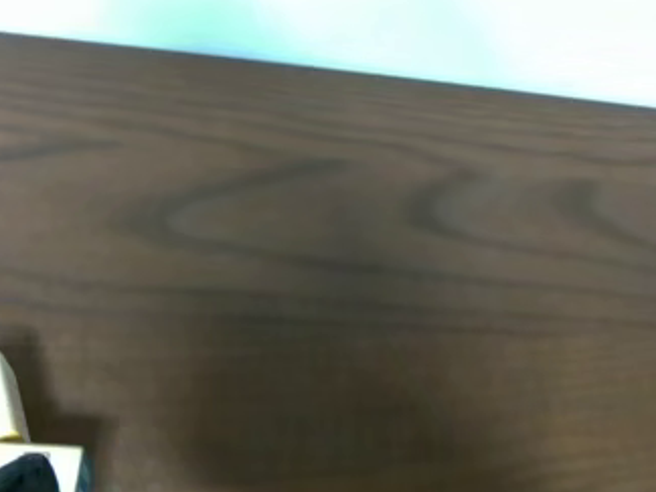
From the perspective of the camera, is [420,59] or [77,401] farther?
[420,59]

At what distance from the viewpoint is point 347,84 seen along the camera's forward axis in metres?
0.375

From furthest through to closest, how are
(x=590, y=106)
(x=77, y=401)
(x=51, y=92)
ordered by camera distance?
(x=590, y=106), (x=51, y=92), (x=77, y=401)

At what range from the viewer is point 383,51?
1.166 ft

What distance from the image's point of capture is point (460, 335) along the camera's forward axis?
12.11 inches

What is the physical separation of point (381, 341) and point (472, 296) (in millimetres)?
55

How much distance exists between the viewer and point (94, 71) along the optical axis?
0.341 metres

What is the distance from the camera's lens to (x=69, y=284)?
11.10 inches

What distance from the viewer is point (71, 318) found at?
274mm

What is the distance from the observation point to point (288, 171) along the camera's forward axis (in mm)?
336

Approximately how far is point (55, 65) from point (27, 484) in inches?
11.49

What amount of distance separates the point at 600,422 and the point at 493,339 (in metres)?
0.063

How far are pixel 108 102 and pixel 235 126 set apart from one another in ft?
0.205

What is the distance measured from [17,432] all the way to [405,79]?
27.3 cm

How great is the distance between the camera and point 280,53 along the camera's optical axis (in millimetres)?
351

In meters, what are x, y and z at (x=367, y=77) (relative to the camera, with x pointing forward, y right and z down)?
(0.380, 0.024, -0.096)

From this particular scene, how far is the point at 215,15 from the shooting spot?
32.4 centimetres

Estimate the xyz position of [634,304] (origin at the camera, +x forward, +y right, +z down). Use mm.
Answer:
(338, 164, 31)

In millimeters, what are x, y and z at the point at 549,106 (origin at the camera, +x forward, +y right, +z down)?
(403, 138, -87)

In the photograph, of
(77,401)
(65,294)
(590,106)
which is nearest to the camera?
(77,401)

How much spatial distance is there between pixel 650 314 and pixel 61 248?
0.292 m

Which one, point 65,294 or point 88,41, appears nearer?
point 65,294

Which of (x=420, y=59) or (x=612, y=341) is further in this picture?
(x=420, y=59)
